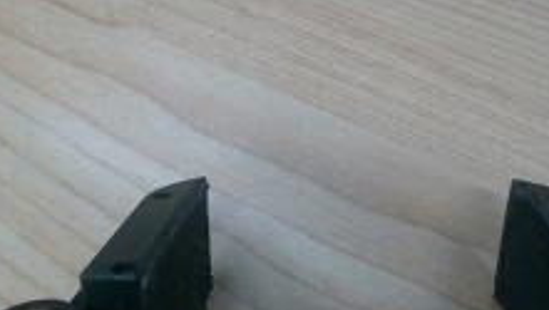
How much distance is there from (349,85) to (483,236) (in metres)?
0.05

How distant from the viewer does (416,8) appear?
149mm

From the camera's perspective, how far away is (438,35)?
14.3 centimetres

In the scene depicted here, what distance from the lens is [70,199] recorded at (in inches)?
4.74

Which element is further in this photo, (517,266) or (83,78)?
(83,78)

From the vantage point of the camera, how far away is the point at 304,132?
12.7 cm

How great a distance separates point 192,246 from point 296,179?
0.136 ft

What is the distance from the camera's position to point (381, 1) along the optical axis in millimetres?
150

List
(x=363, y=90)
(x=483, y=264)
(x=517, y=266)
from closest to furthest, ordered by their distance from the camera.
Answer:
(x=517, y=266) → (x=483, y=264) → (x=363, y=90)

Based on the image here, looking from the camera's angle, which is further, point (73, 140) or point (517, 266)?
point (73, 140)

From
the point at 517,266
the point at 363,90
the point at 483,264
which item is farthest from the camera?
the point at 363,90

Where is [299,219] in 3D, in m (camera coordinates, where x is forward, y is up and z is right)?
(0.115, -0.014, 0.005)

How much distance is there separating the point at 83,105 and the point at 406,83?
0.260 ft

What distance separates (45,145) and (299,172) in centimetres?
6.0

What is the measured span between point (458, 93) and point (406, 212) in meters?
0.04

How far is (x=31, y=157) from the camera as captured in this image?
0.417 ft

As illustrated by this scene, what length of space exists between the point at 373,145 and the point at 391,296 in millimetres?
36

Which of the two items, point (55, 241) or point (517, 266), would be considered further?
point (55, 241)

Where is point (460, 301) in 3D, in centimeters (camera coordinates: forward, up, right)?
(10.3, -2.9, 3.7)

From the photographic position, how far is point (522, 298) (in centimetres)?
8.2

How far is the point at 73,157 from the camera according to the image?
0.415 ft

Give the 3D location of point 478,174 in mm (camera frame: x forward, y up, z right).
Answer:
(119, -4, 46)

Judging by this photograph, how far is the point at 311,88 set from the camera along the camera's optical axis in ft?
0.44
